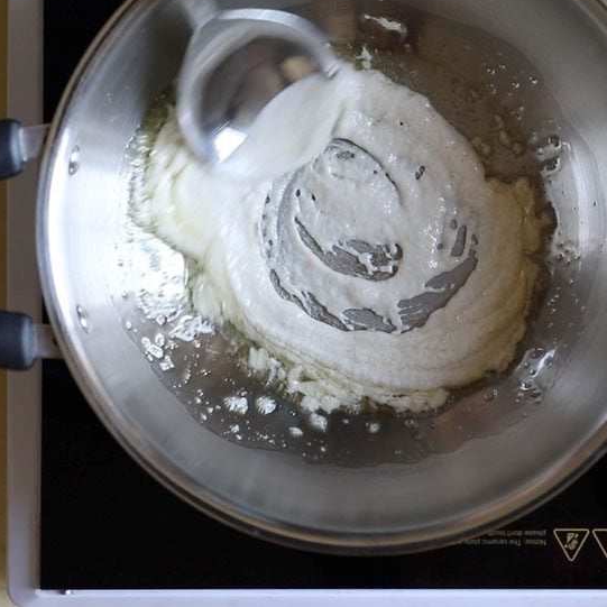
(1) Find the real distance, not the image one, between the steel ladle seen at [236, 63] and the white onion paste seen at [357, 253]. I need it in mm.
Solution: Just about 96 mm.
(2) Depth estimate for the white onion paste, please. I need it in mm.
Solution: 580 mm.
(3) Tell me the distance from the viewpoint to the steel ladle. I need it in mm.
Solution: It's roughly 536 mm from the lens.
